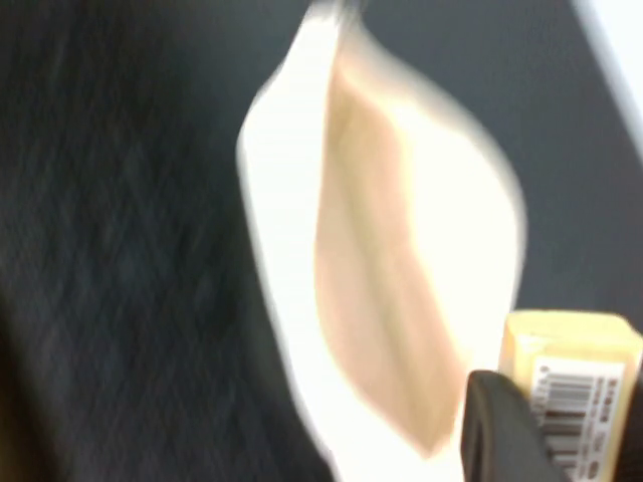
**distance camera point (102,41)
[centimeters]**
32.6 centimeters.

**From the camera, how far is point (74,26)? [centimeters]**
32.4 centimeters.

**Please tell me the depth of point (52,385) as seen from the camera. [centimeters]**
29.9 centimeters.

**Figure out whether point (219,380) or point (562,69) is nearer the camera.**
Point (219,380).

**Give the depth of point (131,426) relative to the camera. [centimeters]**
30.4 centimeters.

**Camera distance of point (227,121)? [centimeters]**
33.3 centimeters.

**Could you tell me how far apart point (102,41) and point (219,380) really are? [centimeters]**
18.9 centimeters.

